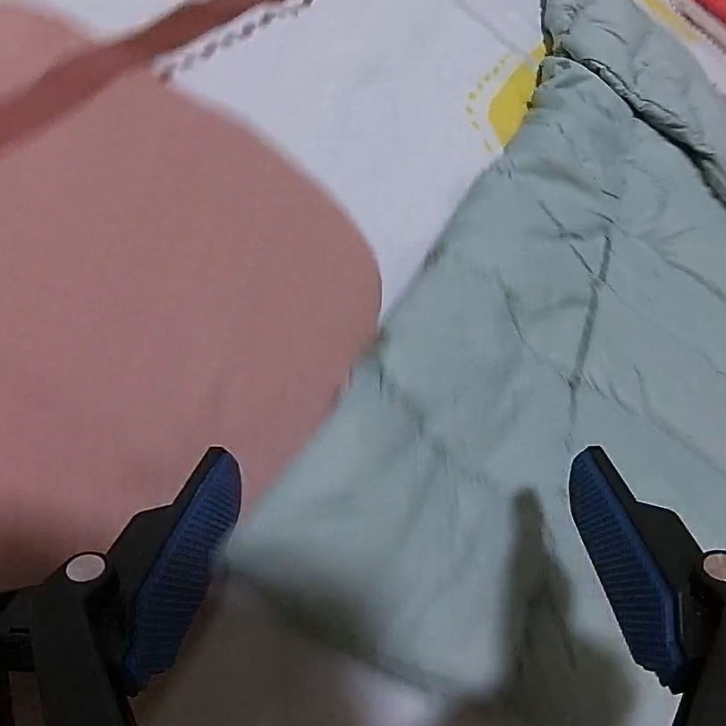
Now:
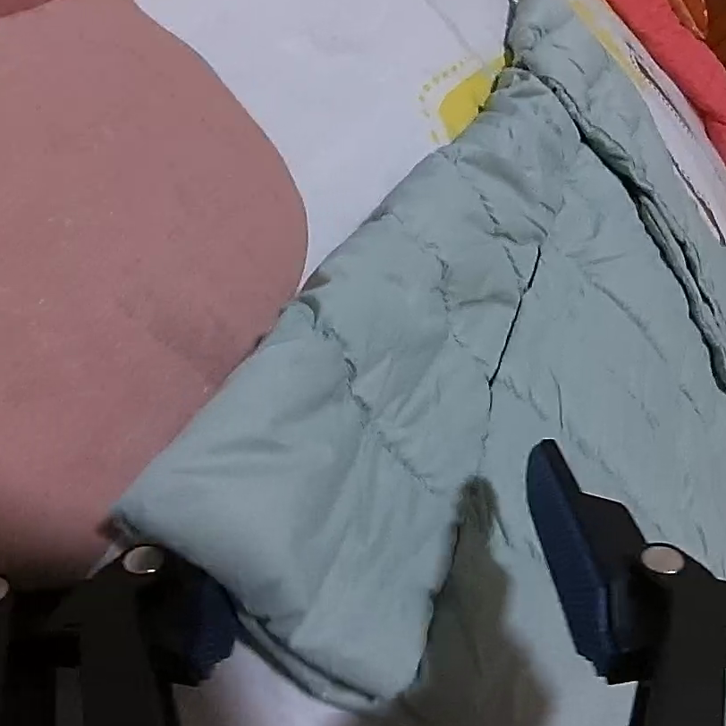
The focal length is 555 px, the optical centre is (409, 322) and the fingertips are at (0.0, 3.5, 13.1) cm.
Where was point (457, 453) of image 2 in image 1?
[541, 462]
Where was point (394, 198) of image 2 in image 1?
[450, 233]
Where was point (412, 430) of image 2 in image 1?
[492, 450]
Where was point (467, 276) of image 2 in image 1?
[535, 289]
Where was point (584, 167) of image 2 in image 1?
[641, 144]
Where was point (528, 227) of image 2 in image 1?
[593, 220]
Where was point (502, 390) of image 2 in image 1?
[584, 391]
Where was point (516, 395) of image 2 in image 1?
[599, 393]
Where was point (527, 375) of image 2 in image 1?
[608, 370]
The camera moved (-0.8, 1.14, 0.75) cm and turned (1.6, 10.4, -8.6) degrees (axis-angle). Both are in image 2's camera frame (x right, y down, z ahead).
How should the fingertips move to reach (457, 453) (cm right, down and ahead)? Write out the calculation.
Same point in image 1: (541, 462)
Lens distortion: too large to triangulate
Depth by eye ≈ 14.3 cm
Right of the camera = (x − centre x) × depth ÷ focal length = (457 − 409) × 14.3 ÷ 555 = 1.2 cm
Down from the camera = (y − centre y) × depth ÷ focal length = (453 − 322) × 14.3 ÷ 555 = 3.4 cm
From the fingertips = (right, down, depth) − fingertips = (1.2, 3.4, 14.3) − (0.0, 3.5, 13.1) = (1.2, -0.1, 1.2) cm
Between the fingers? maybe
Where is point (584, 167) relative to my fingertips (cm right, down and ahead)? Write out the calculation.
Same point in image 1: (641, 144)
Lens distortion: too large to triangulate
Depth by eye ≈ 28.0 cm
Right of the camera ≈ 9.4 cm
Down from the camera ≈ -8.3 cm
From the fingertips = (right, down, depth) − fingertips = (9.4, -8.3, 28.0) − (0.0, 3.5, 13.1) = (9.4, -11.8, 14.9) cm
Between the fingers? no
